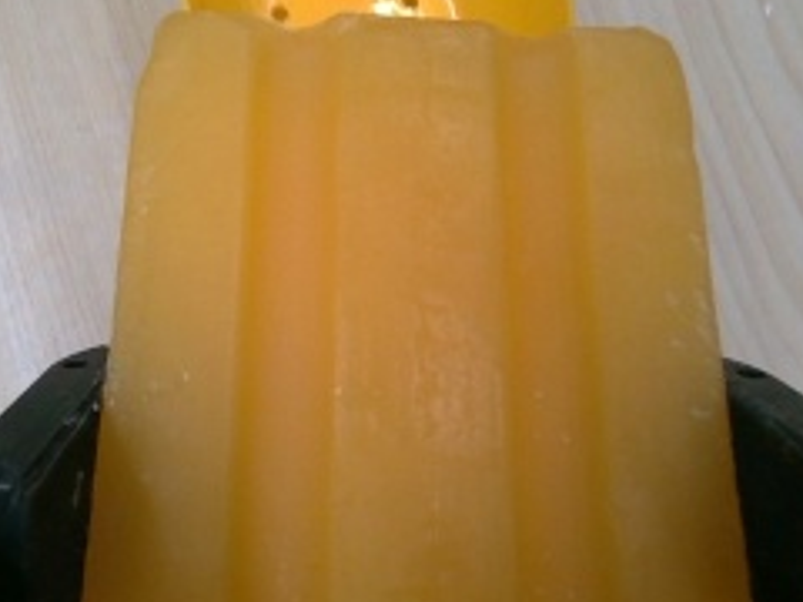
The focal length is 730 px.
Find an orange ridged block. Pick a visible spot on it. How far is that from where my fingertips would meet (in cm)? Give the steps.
Where the fingertips would meet: pixel (384, 373), depth ~ 11.2 cm
Orange ridged block: pixel (406, 399), depth ~ 7.4 cm
Ahead = object depth - fingertip depth = 7.4 - 11.2 = -3.8 cm
Right of the fingertips ~ -0.1 cm
Down from the fingertips ~ 0.1 cm
Distance = sqrt(ahead**2 + right**2 + down**2) = sqrt((-3.8)**2 + (-0.1)**2 + 0.1**2) = 3.8 cm
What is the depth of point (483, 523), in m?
0.072
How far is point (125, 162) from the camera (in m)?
0.192
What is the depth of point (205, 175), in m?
0.080
